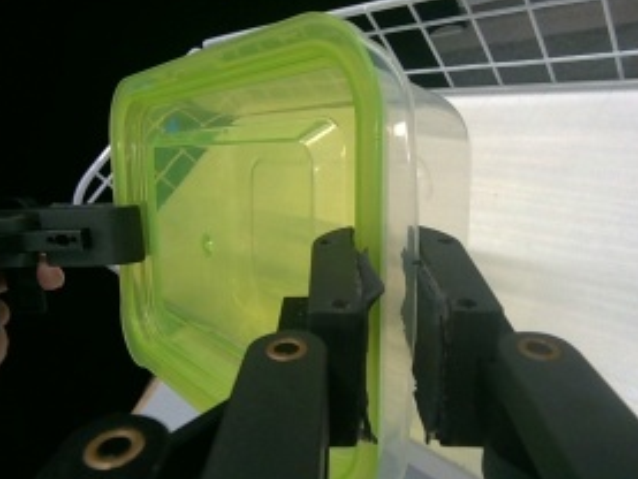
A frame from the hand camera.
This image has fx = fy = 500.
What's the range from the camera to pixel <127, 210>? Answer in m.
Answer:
Roughly 0.212m from the viewpoint.
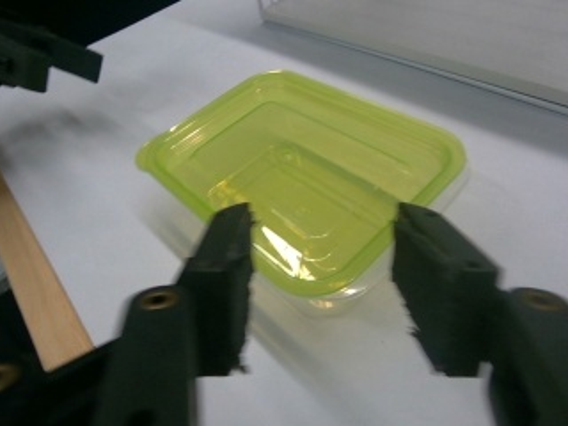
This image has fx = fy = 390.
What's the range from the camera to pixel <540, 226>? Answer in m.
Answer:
Roughly 0.197m from the viewpoint.
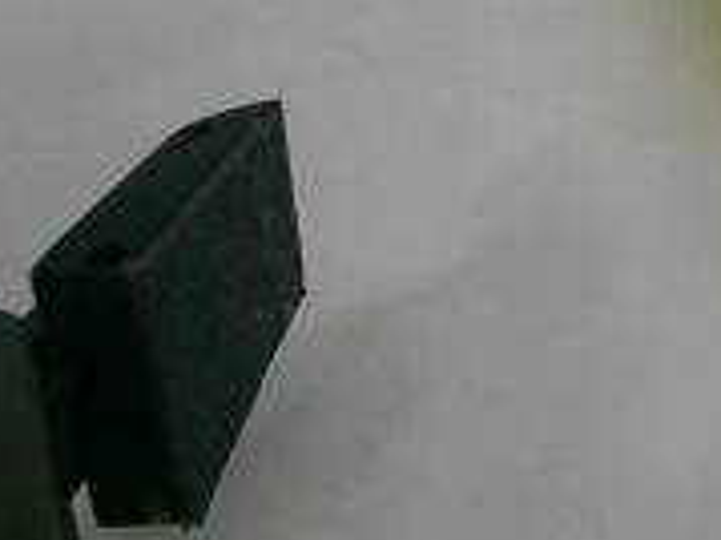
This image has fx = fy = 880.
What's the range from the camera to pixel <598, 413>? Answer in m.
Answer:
Roughly 0.140m from the viewpoint.
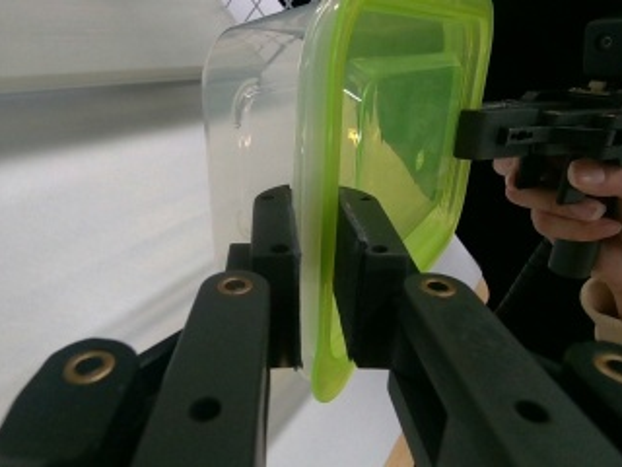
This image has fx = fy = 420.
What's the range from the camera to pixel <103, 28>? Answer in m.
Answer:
Roughly 0.272m from the viewpoint.
